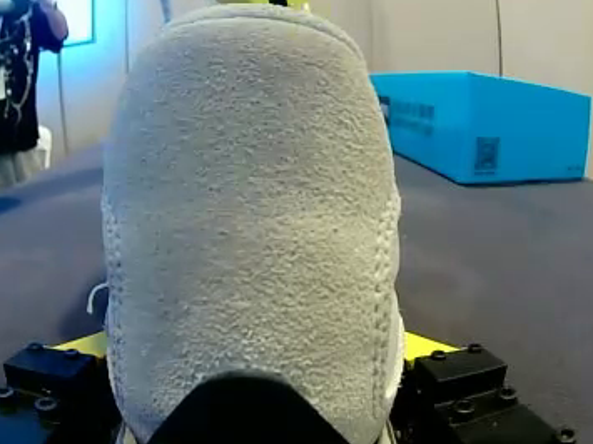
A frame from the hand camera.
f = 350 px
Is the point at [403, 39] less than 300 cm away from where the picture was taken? Yep.
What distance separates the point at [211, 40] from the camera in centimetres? 6.1
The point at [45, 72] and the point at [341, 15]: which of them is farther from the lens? point at [341, 15]
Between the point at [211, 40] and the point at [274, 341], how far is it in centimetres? 5.8
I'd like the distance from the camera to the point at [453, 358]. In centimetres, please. 8.0
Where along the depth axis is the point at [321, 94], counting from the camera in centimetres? 6.5
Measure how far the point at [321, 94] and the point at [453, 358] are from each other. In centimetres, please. 7.2
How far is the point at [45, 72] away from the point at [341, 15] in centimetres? 161.9
